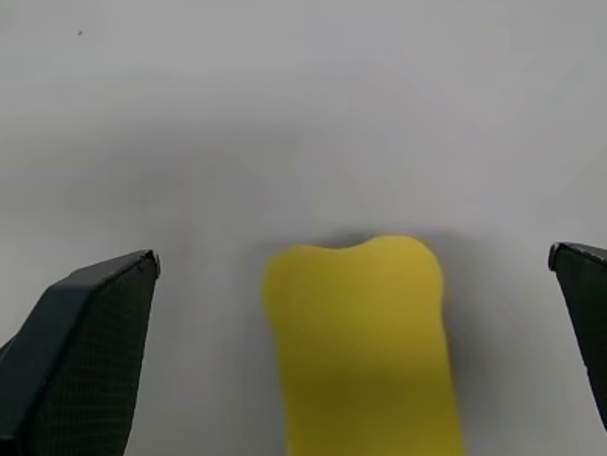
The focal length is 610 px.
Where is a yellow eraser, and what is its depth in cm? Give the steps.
Location: (378, 404)
Opposite edges: (285, 420), (458, 408)
Size in the image = sqrt((458 - 285)^2 + (420 - 408)^2) = 173 px
True size ≈ 3.1 cm
Distance = focal length * true size / size in the image = 610 * 3.1 / 173 = 10.9 cm
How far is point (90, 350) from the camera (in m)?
0.072
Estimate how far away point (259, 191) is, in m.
0.138
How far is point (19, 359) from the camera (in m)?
0.066
